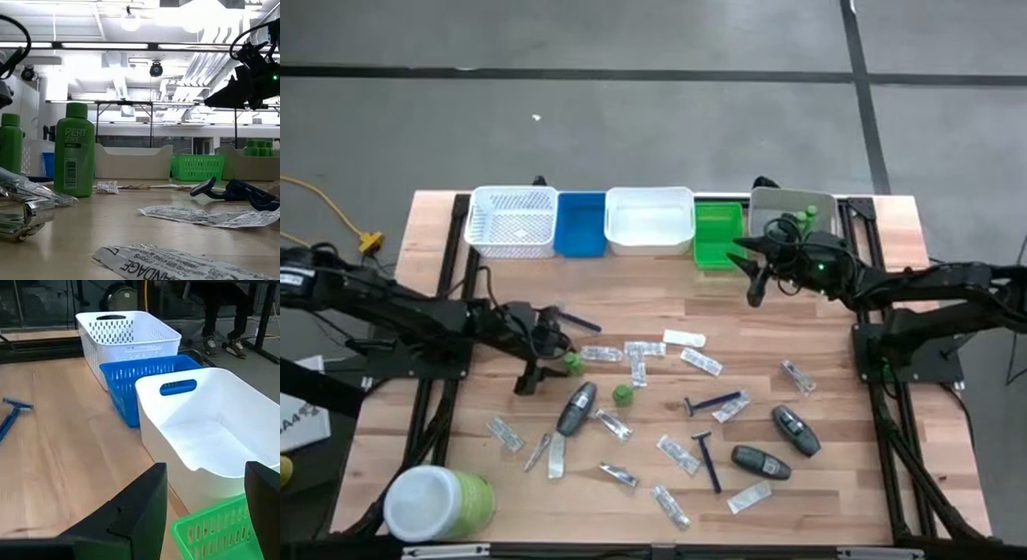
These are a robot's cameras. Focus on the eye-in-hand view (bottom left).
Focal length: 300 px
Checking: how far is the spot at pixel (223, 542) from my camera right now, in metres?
0.252 metres
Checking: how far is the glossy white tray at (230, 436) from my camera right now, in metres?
0.403 metres
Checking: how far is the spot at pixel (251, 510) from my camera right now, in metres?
0.093 metres
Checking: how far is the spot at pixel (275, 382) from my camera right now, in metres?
2.552 metres
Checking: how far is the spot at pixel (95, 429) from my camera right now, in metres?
0.425 metres
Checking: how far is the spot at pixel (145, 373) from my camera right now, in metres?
0.502 metres
